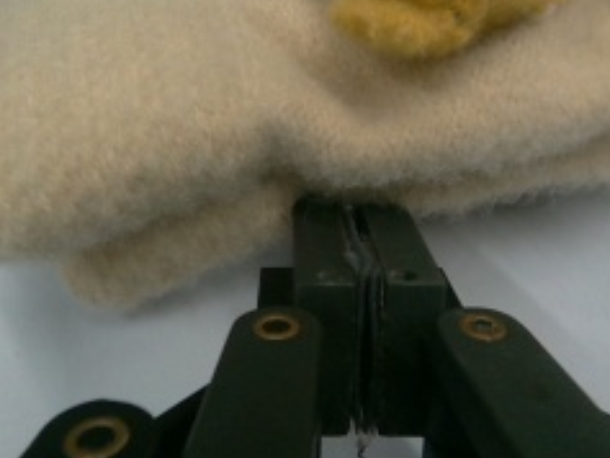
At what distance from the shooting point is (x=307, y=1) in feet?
0.296

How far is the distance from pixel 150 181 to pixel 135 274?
0.067 ft

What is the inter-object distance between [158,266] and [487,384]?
61mm

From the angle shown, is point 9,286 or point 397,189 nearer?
point 397,189

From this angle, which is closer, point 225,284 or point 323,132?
point 323,132

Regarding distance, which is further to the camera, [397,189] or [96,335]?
[96,335]

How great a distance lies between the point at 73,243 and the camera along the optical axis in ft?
0.332

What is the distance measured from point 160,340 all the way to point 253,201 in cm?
4.1

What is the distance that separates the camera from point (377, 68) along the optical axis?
0.290 ft

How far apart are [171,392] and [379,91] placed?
0.229ft

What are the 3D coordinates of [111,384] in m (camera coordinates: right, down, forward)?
(-0.039, 0.031, 0.112)

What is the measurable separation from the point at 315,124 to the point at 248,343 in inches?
1.40

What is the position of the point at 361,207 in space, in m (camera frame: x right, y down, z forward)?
(0.010, -0.004, 0.096)

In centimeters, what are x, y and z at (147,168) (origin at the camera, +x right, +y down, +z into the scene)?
(-2.7, -1.1, 9.6)

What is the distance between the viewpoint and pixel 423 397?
3.02 inches

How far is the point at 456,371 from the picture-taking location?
64mm

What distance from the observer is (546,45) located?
0.108 m

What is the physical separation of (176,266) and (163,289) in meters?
0.019

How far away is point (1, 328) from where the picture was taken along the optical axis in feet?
0.392

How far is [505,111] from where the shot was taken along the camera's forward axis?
90 millimetres

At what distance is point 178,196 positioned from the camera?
102 millimetres
